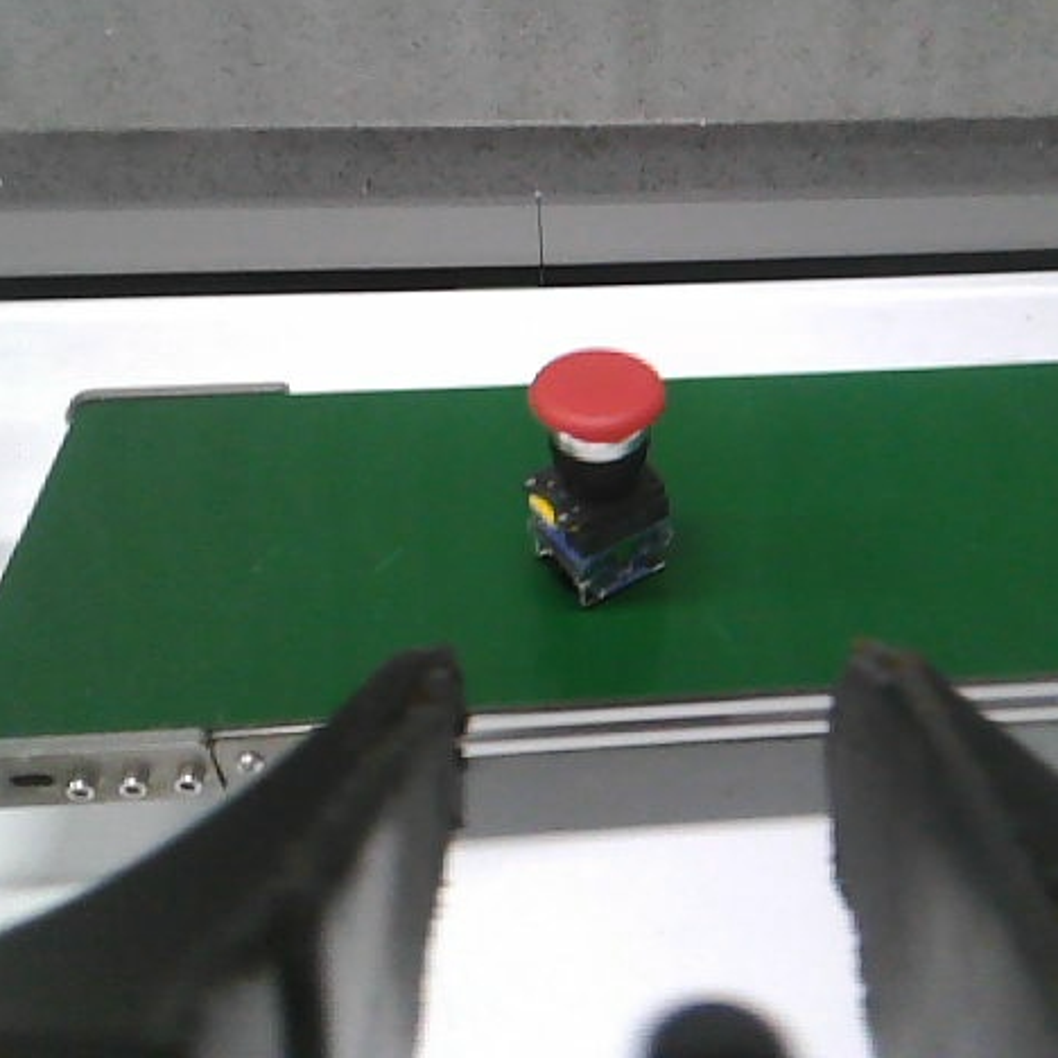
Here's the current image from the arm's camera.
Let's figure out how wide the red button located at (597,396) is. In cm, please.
~3.8 cm
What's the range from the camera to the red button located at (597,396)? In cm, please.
~31.2 cm
